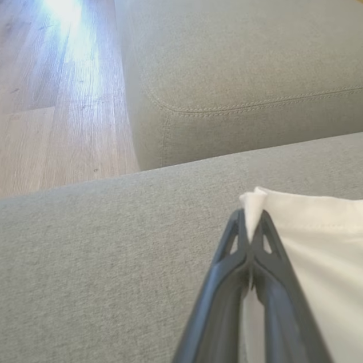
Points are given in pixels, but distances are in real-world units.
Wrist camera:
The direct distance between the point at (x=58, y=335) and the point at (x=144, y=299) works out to 49 mm.
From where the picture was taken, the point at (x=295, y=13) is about 488 mm away.
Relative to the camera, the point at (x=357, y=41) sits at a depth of 415 mm.
